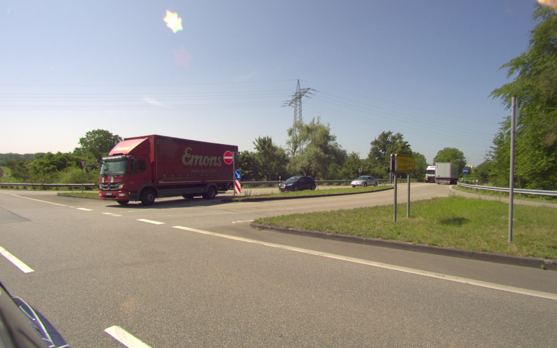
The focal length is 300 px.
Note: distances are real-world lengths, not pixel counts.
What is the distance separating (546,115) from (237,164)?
27.1m

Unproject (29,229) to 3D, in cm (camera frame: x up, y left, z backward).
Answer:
(-151, 695, -826)

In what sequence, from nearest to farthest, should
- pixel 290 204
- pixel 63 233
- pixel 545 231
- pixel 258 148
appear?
pixel 545 231, pixel 63 233, pixel 290 204, pixel 258 148

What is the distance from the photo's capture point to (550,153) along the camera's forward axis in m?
27.1

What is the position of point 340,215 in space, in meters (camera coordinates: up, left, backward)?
(-1.34, -2.04, -9.91)

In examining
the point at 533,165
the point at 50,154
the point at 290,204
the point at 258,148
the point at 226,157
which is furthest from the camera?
the point at 50,154

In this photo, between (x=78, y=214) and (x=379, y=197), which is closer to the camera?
(x=78, y=214)

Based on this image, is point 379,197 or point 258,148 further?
point 258,148

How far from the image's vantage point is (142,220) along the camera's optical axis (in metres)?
10.00

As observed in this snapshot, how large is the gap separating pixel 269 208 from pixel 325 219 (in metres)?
4.94

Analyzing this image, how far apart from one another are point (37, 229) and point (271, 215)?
7.08 meters

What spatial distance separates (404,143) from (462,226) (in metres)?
71.6

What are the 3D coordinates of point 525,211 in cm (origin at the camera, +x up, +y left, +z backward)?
(-126, -850, -1036)

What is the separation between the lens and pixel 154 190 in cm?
1565

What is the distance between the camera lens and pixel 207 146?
62.6ft

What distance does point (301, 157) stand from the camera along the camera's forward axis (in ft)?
164

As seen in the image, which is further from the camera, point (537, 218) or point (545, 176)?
point (545, 176)

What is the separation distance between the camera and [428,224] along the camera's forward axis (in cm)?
778

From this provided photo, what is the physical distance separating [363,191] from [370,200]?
25.7ft

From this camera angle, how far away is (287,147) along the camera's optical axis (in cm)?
5408

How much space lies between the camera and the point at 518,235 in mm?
5978

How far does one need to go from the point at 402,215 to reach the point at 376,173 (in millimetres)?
56988

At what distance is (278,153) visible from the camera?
5070 cm
